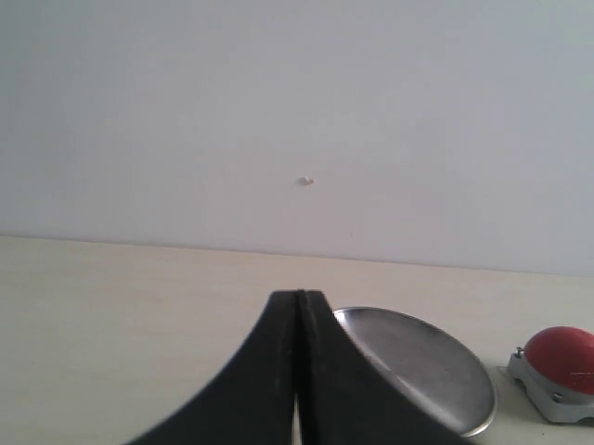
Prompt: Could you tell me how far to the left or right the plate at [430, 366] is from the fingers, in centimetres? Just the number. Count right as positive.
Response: 14.7

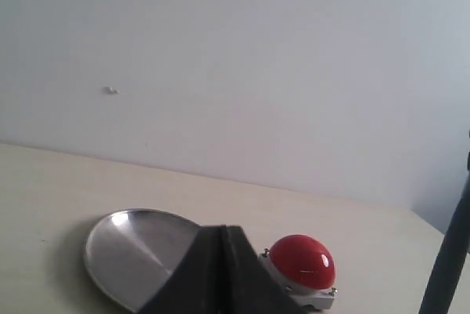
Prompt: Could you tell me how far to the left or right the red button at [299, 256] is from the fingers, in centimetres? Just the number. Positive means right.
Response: 10.2

